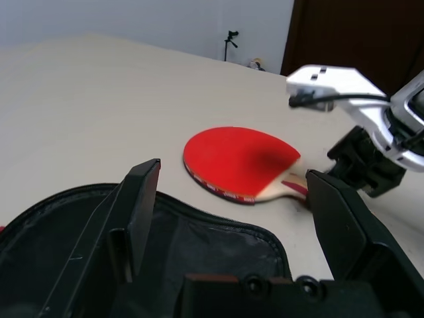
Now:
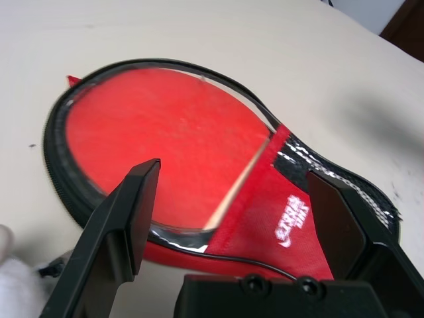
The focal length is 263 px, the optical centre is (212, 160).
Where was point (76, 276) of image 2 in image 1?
on the gripper
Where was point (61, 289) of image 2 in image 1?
on the gripper
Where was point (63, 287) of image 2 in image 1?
on the gripper
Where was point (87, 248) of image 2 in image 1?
on the gripper
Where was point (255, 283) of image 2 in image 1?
on the gripper
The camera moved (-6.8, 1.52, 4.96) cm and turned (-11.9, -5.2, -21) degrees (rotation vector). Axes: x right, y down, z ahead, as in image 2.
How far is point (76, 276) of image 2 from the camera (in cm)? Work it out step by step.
Same point in image 1: it moves with the camera, so can't triangulate
Depth by eye ≈ 6.3 cm
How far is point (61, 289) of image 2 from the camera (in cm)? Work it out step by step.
Same point in image 1: it moves with the camera, so can't triangulate
Depth by eye ≈ 6.0 cm
